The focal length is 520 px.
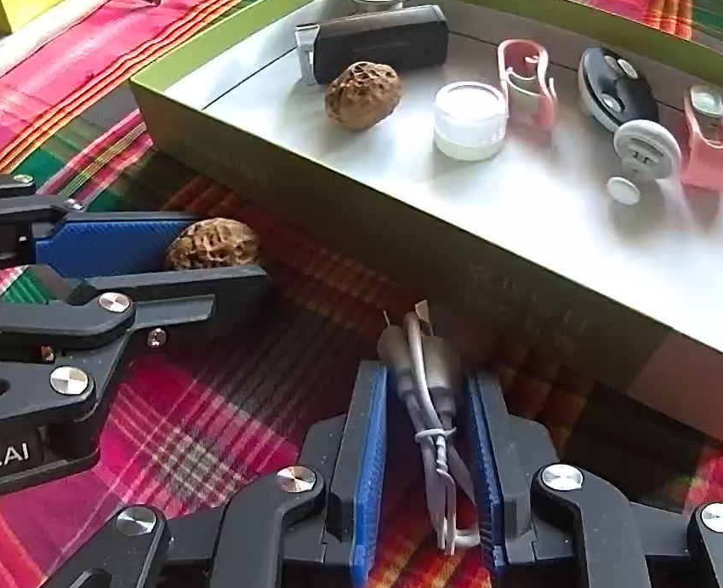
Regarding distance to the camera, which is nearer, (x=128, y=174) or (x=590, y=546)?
(x=590, y=546)

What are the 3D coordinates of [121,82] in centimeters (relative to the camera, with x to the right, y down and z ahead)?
(-13.8, -11.4, 25.5)

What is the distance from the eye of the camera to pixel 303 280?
0.161 metres

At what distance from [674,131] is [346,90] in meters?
0.136

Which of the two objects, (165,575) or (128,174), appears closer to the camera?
(165,575)

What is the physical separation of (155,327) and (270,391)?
0.041 meters

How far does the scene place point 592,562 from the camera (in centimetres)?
5.9

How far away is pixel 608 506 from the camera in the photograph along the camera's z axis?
0.227 ft

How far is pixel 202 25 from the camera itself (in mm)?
285

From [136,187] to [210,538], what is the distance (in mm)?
161

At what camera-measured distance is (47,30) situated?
13.53 inches

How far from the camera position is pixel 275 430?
13.4 centimetres

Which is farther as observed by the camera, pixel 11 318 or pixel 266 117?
pixel 266 117

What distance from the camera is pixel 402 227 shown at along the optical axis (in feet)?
0.433

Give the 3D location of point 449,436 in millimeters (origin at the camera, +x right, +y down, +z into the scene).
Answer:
(18, 31, 108)

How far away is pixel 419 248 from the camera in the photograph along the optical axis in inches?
5.28

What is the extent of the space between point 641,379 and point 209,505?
4.42 inches
